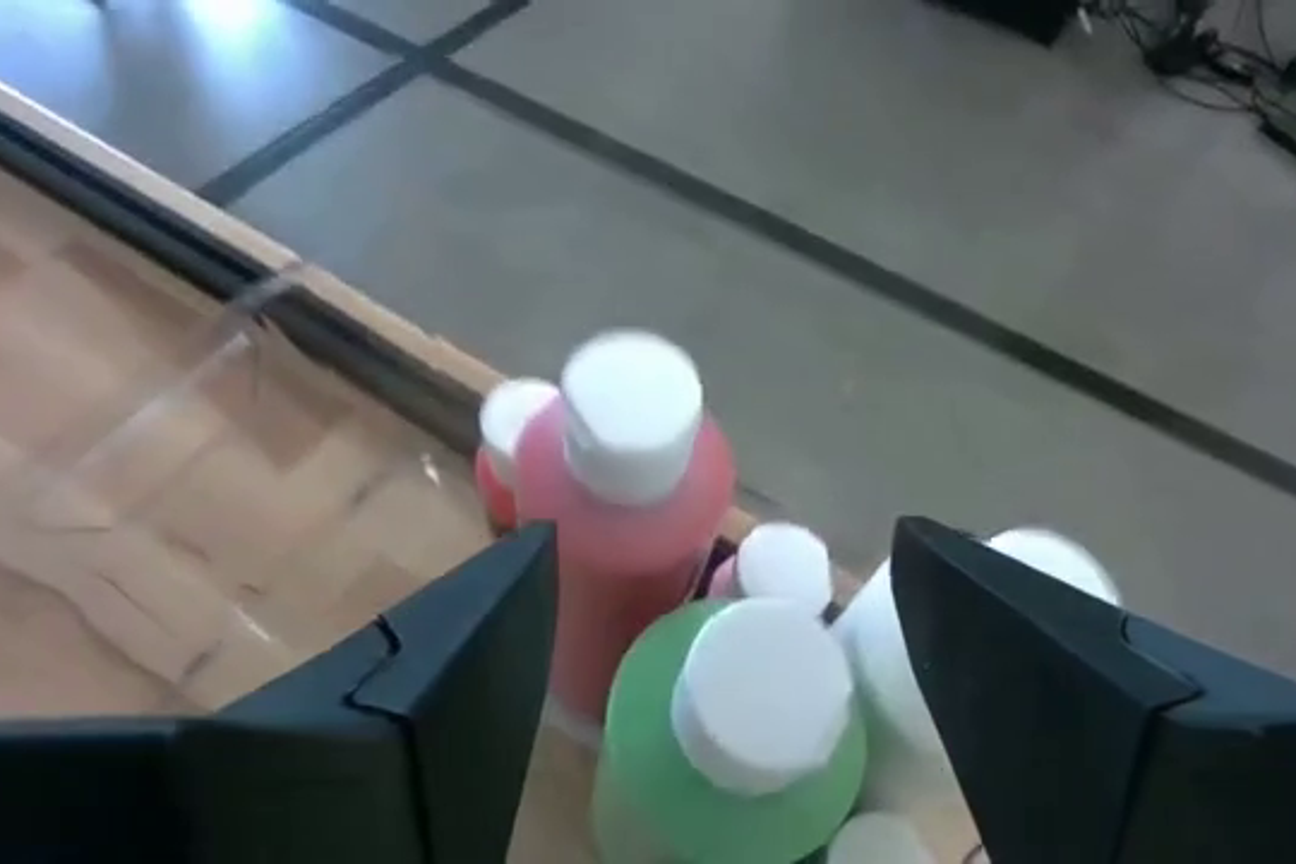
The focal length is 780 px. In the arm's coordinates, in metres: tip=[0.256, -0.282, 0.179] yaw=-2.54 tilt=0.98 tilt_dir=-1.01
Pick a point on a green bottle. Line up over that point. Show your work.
Green bottle: pixel (723, 718)
Going straight down, the gripper lands at: (727, 615)
Error right in the picture ≈ 0.000 m
Error up in the picture ≈ -0.016 m
Picture right, in the arm's axes = (cos(yaw), sin(yaw)) = (cos(-2.54), sin(-2.54)) = (-0.824, -0.566)
Picture up, in the arm's axes = (-sin(yaw), cos(yaw)) = (0.566, -0.824)
Move = error right × picture right + error up × picture up = 0.000 × (-0.824, -0.566) + (-0.016) × (0.566, -0.824) = (-0.009, 0.013) m
Target = tip + move = (0.256, -0.282) + (-0.009, 0.013) = (0.247, -0.269) m
Length of the move = √((-0.009)² + 0.013²) = 0.016 m
Lined up before the move (within 0.02 m)? 0.016 < 0.02, so yes
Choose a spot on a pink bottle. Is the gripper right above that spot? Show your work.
Pink bottle: pixel (622, 490)
Going straight down, the gripper lands at: (727, 615)
Error right in the picture ≈ -0.018 m
Error up in the picture ≈ 0.030 m
Picture right, in the arm's axes = (cos(yaw), sin(yaw)) = (cos(-2.54), sin(-2.54)) = (-0.824, -0.566)
Picture up, in the arm's axes = (-sin(yaw), cos(yaw)) = (0.566, -0.824)
Move = error right × picture right + error up × picture up = -0.018 × (-0.824, -0.566) + 0.030 × (0.566, -0.824) = (0.032, -0.015) m
Target = tip + move = (0.256, -0.282) + (0.032, -0.015) = (0.288, -0.297) m
Length of the move = √(0.032² + (-0.015)²) = 0.035 m
Lined up (within 0.02 m)? 0.035 ≥ 0.02, so no
